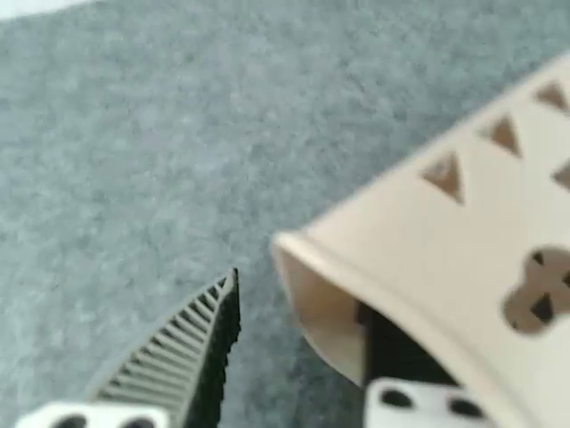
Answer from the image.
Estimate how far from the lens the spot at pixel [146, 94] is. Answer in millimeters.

198 mm

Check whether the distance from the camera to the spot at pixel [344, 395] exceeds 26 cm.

no

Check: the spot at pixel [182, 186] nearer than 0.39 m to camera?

yes

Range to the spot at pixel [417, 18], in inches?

7.7 in

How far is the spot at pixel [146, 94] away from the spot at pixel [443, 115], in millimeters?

139 mm

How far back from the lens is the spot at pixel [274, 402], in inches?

5.2 in

